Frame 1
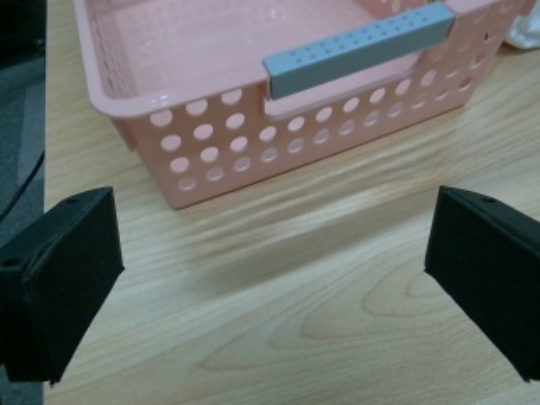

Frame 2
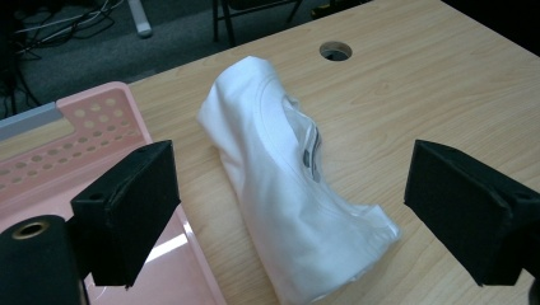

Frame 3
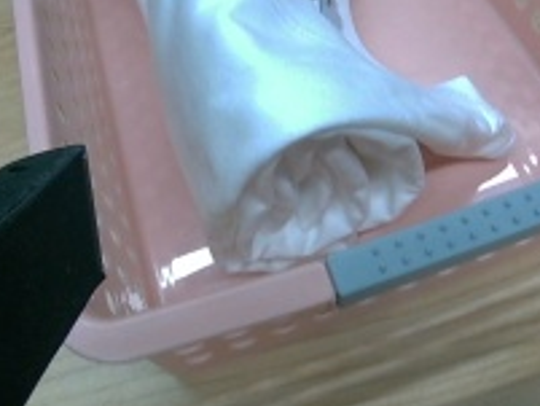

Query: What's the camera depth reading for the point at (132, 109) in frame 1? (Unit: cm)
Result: Roughly 13.2 cm.
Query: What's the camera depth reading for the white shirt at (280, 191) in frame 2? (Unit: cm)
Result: Somewhere near 19.1 cm.
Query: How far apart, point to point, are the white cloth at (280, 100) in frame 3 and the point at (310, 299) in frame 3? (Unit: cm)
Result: approx 5.3 cm
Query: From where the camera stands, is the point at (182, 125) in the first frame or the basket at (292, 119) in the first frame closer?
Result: Looks like the point at (182, 125) in the first frame.
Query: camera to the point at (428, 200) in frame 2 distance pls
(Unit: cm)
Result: Somewhere near 8.8 cm.
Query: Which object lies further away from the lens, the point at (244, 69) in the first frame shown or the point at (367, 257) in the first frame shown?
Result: Probably the point at (367, 257) in the first frame shown.
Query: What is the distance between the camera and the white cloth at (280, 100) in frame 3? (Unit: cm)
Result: It's 15.4 cm away.
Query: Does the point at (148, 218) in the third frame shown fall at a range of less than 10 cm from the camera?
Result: no
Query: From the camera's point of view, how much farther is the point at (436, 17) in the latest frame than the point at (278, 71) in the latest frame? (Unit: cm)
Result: Around 12.3 cm, I think.
